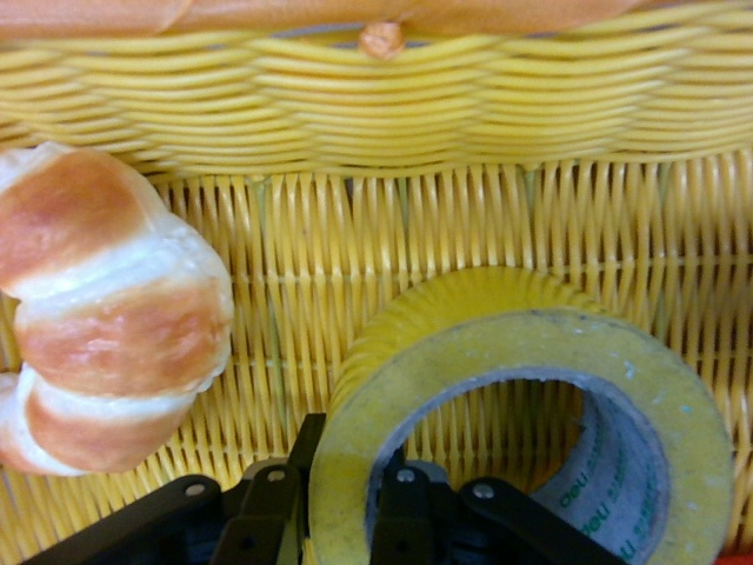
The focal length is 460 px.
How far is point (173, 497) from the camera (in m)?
0.108
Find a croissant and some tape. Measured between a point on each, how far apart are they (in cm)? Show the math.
Croissant: pixel (112, 306), depth ≈ 10.9 cm
Tape: pixel (506, 344), depth ≈ 10.6 cm
Gap in the image plane ≈ 9.5 cm
Depth gap = 10.9 - 10.6 = 0.3 cm
Distance = √(gap in the image plane² + depth gap²) = √(9.5² + 0.3²) = 9.5 cm
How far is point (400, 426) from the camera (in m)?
0.113
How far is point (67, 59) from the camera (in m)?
0.095
